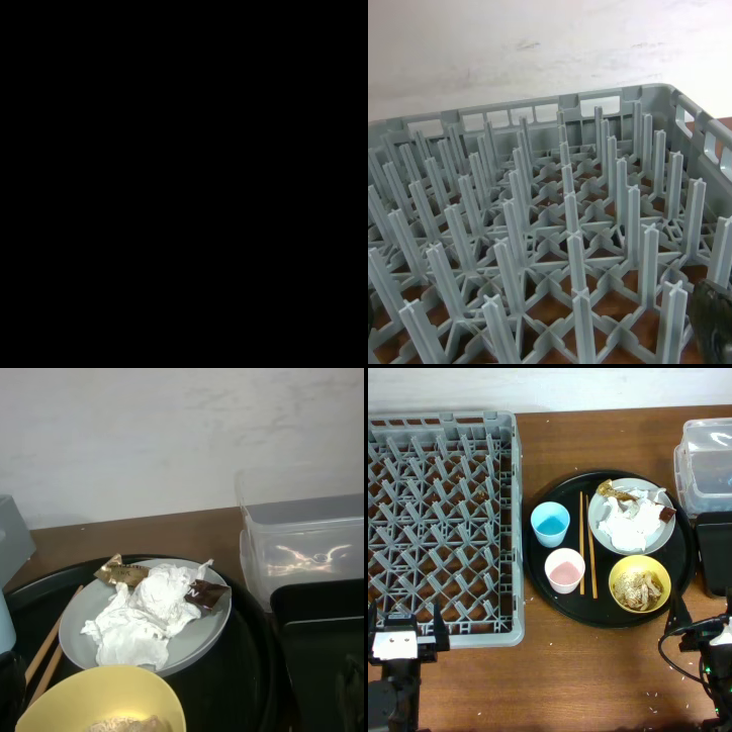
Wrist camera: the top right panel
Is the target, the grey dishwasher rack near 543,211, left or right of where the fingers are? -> right
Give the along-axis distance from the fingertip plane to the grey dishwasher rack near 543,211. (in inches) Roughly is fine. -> 10
